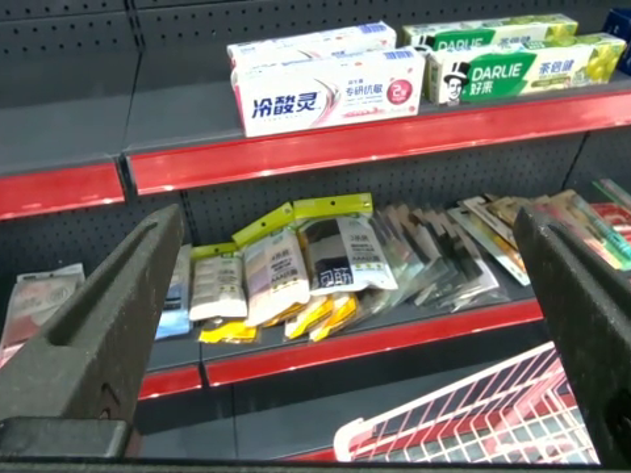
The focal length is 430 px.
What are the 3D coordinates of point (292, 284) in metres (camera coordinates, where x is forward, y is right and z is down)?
(0.746, -0.041, 0.084)

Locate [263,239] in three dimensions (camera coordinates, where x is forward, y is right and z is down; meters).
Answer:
(0.832, -0.101, 0.008)

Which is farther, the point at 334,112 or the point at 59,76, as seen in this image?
the point at 59,76

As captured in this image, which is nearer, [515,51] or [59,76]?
[515,51]

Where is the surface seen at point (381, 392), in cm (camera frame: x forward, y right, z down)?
(111.0, 16.9, 40.3)

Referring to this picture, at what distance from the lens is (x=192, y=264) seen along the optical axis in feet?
2.79

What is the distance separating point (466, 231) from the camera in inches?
37.49

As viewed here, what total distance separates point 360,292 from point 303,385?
45.2 centimetres

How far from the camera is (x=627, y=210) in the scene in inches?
41.43

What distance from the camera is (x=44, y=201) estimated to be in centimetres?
42.9

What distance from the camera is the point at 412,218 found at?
938mm

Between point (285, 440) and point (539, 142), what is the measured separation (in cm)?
89.7

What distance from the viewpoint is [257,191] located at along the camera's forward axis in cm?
85.1

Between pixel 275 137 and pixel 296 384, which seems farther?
pixel 296 384

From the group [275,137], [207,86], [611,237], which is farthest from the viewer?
[611,237]

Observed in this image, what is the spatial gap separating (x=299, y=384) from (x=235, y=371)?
39.9 cm

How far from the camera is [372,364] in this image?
1.15m

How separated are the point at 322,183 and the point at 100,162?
50.5 centimetres

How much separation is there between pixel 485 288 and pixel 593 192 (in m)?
0.50

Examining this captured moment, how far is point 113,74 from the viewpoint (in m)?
0.58

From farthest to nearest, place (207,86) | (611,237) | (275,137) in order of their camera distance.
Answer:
(611,237), (207,86), (275,137)

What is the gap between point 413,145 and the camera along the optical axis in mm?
488

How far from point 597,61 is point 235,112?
42.7 cm
